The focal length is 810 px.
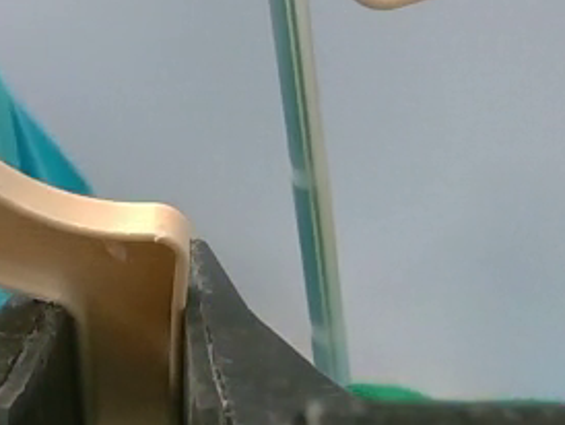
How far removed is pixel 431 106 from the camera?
0.656m

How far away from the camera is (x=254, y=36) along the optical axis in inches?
26.91

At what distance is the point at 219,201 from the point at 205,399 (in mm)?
733

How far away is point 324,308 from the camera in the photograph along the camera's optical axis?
52.7cm

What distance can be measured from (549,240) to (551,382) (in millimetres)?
149

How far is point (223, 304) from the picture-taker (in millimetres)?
109

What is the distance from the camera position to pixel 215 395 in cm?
8.0

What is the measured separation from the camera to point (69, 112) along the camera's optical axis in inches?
32.47

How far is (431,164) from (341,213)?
4.17 inches

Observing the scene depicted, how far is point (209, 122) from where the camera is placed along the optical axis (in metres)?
0.758

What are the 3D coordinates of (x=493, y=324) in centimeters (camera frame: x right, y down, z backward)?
(18.2, 9.7, -75.0)

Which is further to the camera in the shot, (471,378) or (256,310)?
(256,310)

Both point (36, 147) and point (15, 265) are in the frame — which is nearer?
point (15, 265)

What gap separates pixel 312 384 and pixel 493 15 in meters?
0.552

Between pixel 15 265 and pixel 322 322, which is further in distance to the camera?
pixel 322 322

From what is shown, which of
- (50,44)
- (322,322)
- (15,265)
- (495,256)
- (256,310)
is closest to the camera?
(15,265)

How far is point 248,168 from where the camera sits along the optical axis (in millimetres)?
770

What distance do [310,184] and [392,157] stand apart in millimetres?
242

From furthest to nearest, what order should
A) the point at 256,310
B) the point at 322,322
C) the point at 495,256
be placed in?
the point at 256,310, the point at 495,256, the point at 322,322

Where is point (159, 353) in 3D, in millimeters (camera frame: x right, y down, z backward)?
(-18, 20, -115)

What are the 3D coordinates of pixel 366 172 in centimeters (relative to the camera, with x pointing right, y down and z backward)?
(7.0, -3.6, -71.7)

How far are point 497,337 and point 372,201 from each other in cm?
16.4

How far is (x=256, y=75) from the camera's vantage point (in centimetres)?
70.5
